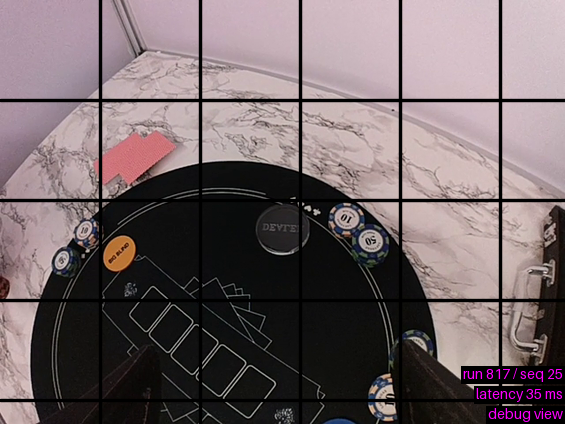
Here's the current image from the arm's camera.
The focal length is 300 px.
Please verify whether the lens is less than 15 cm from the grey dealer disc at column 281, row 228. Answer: Nope.
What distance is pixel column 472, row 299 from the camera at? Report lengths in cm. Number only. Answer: 27.8
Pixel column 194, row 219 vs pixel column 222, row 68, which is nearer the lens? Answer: pixel column 194, row 219
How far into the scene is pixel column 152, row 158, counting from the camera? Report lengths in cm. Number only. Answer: 40.9
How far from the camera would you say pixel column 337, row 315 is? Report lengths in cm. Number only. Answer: 28.8
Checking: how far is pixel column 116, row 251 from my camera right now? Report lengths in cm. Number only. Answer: 34.6
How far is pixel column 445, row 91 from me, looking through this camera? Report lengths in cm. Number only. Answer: 37.8
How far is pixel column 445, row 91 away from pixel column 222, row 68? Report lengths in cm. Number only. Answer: 40.5
